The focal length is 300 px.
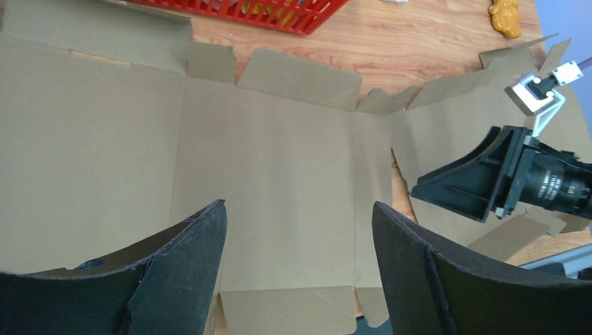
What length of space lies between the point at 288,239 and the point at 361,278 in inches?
4.76

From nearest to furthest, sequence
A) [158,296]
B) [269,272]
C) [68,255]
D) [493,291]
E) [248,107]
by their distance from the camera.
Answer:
[493,291], [158,296], [68,255], [269,272], [248,107]

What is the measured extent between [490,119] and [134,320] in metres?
0.67

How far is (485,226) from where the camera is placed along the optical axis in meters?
0.53

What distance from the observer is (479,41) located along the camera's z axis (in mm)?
610

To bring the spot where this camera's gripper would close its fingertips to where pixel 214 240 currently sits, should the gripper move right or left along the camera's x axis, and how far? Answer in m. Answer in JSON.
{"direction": "left", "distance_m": 0.035}

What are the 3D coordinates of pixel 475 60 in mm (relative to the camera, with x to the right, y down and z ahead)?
(346, -219, 595)

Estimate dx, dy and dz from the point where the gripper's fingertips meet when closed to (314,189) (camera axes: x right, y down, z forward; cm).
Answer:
(1.9, 0.9, 26.2)

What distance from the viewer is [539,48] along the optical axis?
2.268 ft

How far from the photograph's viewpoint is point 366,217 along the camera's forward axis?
1.431ft

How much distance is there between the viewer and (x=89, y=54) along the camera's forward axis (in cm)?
33.1

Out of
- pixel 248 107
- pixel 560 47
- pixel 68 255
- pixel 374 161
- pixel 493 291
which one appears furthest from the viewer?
pixel 560 47

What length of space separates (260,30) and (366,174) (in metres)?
0.26

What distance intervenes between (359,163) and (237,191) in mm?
184

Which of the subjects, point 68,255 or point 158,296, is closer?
point 158,296

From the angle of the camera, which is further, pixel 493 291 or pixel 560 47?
pixel 560 47

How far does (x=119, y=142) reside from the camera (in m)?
0.33

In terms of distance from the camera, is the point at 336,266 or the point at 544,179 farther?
the point at 336,266

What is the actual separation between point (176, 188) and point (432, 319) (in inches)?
12.56

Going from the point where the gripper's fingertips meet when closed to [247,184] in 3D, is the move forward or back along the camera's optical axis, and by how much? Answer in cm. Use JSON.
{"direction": "forward", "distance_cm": 22.7}

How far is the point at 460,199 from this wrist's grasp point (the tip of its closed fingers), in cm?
24.4

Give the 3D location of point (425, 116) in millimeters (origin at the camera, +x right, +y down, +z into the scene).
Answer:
(213, -92, 515)

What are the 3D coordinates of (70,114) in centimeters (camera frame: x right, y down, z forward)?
(-24.4, -5.9, 31.5)

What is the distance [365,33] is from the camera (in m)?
0.49

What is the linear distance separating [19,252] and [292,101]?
338 mm

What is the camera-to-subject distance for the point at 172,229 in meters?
0.10

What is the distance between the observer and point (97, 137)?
32.1 centimetres
